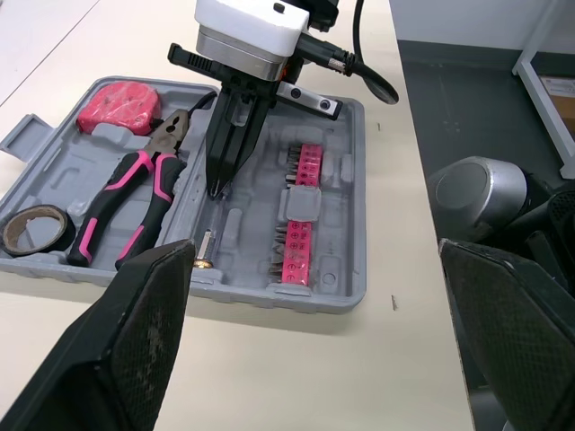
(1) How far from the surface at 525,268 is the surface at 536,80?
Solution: About 174.2 centimetres
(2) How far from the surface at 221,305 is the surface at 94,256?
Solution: About 9.1 centimetres
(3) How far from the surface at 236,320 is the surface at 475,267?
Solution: About 15.6 centimetres
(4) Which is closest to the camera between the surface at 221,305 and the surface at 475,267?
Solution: The surface at 475,267
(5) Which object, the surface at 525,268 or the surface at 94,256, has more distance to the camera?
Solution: The surface at 94,256
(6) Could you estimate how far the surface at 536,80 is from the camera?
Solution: About 140.4 centimetres
